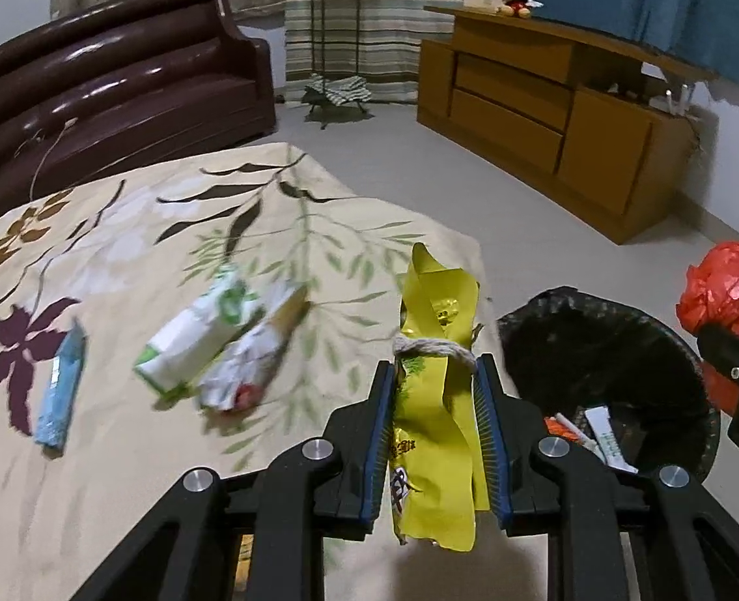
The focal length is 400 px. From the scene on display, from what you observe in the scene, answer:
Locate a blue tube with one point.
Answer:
[61, 394]

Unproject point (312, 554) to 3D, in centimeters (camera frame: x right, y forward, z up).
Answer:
(-1.1, 5.7, -4.2)

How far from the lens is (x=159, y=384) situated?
0.610 feet

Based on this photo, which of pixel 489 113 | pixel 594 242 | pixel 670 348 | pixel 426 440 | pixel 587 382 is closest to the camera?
pixel 426 440

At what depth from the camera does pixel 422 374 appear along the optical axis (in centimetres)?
10.7

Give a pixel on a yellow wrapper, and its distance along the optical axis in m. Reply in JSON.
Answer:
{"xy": [437, 403], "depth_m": 0.099}

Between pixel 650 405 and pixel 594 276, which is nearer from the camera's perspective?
pixel 650 405

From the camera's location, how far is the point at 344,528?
0.068 m

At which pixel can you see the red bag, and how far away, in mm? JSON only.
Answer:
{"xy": [725, 293], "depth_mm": 128}

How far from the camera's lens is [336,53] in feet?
6.660

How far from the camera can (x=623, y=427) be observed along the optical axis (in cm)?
35.1

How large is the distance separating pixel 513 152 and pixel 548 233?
452 millimetres

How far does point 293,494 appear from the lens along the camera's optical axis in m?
0.069

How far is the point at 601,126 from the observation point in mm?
1078

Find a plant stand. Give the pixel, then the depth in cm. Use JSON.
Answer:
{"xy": [334, 32], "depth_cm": 194.3}

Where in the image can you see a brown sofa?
(97, 90)

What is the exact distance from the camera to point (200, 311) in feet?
0.679

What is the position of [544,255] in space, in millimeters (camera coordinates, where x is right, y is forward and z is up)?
(569, 1211, 145)

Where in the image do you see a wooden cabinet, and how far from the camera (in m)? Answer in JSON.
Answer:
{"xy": [559, 123], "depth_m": 1.239}

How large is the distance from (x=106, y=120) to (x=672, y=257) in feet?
8.449

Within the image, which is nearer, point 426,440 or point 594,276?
point 426,440

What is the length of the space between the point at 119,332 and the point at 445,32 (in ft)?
7.916

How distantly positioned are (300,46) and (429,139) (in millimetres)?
1097
